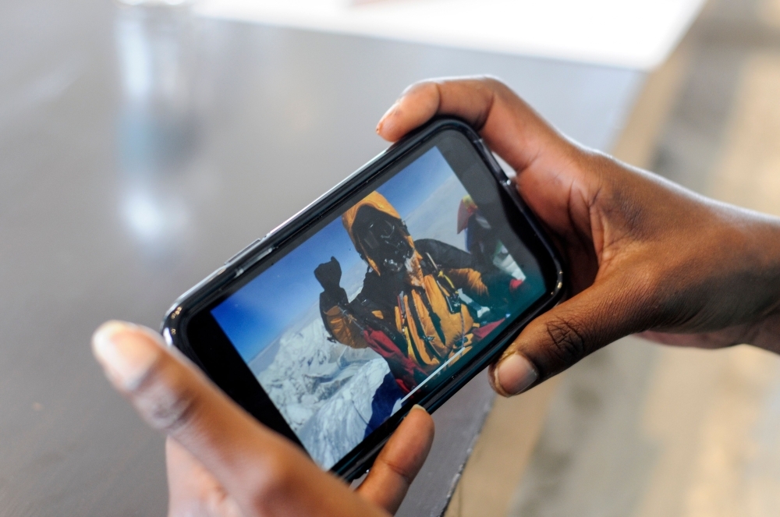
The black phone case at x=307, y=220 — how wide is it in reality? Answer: 8.8 cm
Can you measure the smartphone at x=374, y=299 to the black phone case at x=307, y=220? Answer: 3.8 cm
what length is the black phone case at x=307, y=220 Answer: 14.3 cm
